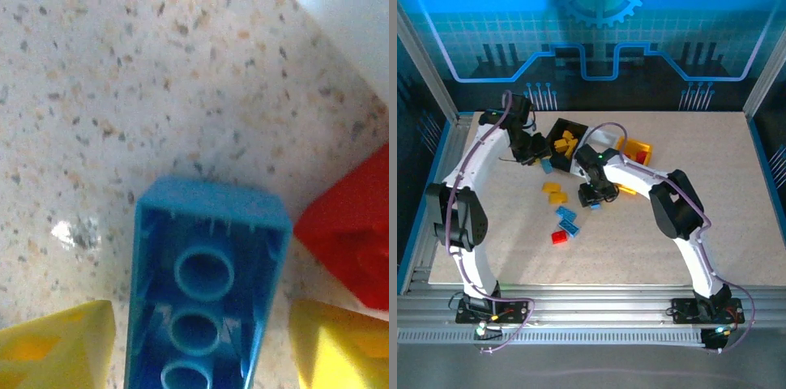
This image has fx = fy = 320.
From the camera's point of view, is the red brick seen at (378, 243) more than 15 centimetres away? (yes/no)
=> no
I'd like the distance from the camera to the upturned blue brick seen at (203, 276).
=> 7.6 centimetres
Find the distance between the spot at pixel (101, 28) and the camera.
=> 7.7 centimetres
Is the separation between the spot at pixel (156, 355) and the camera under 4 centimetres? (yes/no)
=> no
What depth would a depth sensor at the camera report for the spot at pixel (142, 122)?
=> 8.3 centimetres
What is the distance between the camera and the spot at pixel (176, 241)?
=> 8.7 centimetres
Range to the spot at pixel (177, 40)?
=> 7.6 centimetres
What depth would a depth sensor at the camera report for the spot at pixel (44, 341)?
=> 7.1 centimetres
